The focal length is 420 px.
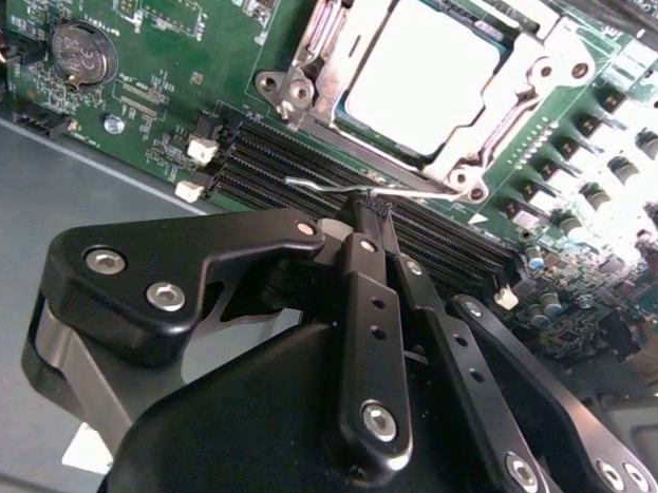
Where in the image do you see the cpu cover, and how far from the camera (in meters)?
(539, 70), 0.136 meters

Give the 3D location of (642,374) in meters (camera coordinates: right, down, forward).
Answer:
(0.144, 0.059, 0.190)

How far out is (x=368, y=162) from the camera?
0.555 ft

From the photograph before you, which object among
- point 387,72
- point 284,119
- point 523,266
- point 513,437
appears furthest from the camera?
point 523,266

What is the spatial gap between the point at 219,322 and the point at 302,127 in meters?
0.091

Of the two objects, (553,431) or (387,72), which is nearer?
(553,431)

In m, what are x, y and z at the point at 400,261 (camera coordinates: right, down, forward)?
(0.021, 0.004, 0.125)

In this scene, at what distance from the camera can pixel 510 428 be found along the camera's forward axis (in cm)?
7.4

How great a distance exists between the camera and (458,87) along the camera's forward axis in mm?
142

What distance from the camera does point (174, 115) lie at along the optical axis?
6.64 inches

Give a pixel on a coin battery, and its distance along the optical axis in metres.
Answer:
[81, 52], 0.151 metres

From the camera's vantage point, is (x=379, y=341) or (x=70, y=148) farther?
(x=70, y=148)

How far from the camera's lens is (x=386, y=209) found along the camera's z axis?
152 millimetres

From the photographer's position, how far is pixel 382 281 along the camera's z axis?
106 mm

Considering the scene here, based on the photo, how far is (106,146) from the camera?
0.594 ft

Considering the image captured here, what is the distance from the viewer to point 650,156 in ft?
0.495

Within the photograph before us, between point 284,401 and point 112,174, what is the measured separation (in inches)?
5.98

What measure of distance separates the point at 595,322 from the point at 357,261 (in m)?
0.168

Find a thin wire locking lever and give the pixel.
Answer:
(397, 192)

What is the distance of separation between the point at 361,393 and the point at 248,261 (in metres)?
0.043
